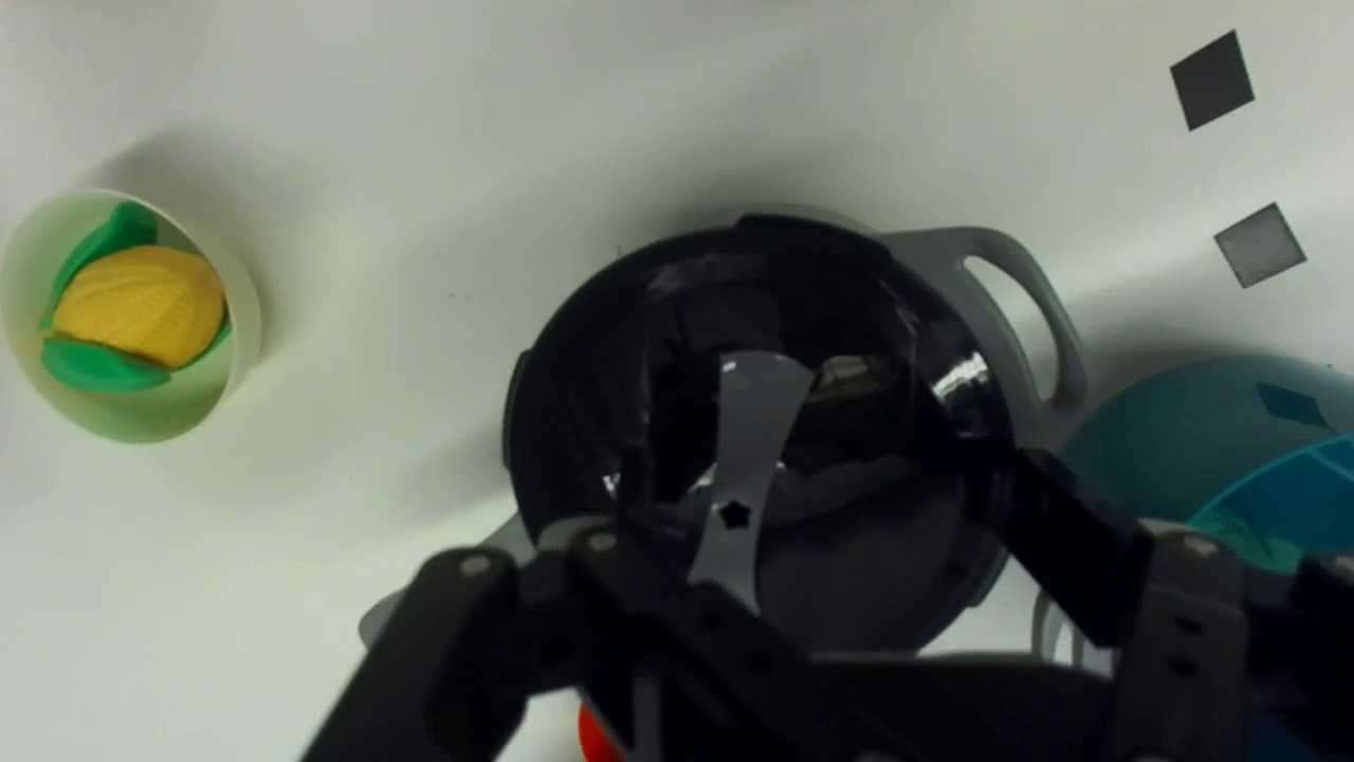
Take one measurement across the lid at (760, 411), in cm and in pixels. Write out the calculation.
Actual size ≈ 9.3 cm
Opposite edges: (548, 324), (972, 498)
Apparent size = sqrt((972 - 548)^2 + (498 - 324)^2) = 458 px
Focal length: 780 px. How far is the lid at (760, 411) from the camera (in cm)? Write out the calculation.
Distance from the camera = focal length * actual size / apparent size = 780 * 9.3 / 458 = 15.8 cm
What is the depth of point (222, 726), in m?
0.318
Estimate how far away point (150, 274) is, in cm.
21.4
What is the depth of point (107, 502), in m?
0.295
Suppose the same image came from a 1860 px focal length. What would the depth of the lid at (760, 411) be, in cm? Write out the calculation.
Distance from the camera = focal length * actual size / apparent size = 1860 * 9.3 / 458 = 37.8 cm
